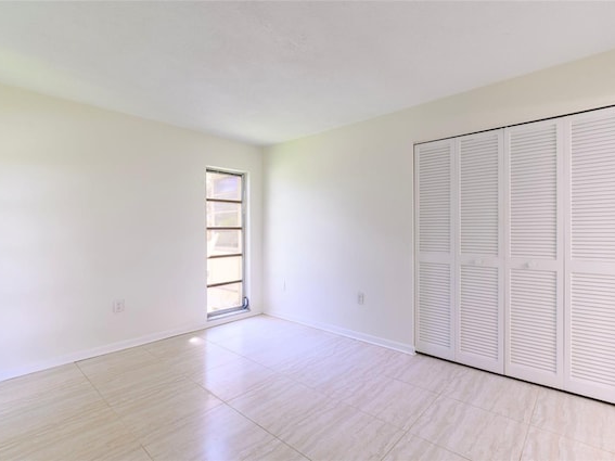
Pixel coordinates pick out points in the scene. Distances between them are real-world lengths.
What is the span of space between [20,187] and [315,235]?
2848mm

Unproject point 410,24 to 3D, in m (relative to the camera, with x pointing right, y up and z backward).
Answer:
(0.60, 1.20, -1.77)

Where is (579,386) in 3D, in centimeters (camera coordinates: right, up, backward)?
(197, -113, -216)

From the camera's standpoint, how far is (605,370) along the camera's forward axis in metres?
2.07

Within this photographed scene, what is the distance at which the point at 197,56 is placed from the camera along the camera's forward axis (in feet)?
6.93

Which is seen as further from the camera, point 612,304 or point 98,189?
point 98,189

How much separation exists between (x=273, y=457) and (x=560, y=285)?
2311 millimetres

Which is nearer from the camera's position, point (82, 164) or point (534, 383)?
point (534, 383)

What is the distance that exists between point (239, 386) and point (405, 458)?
1.34 m

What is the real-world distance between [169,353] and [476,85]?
12.3ft

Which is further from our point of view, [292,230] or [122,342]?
[292,230]

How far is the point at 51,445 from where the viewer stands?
5.96 ft

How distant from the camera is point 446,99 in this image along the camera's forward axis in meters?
2.76

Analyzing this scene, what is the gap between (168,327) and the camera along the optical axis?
11.7ft

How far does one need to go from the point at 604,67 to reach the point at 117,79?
3571 mm

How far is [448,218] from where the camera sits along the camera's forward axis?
279 cm

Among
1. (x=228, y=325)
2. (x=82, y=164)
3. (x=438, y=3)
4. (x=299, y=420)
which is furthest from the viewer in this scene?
(x=228, y=325)

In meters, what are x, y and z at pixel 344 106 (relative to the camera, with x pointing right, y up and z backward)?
(0.37, 1.21, -2.98)

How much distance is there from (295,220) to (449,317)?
2192mm

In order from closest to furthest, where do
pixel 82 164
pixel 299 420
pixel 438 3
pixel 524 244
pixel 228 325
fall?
pixel 438 3
pixel 299 420
pixel 524 244
pixel 82 164
pixel 228 325

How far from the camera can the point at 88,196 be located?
300 centimetres

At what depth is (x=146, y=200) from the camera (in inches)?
133

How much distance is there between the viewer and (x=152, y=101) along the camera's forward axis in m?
2.87
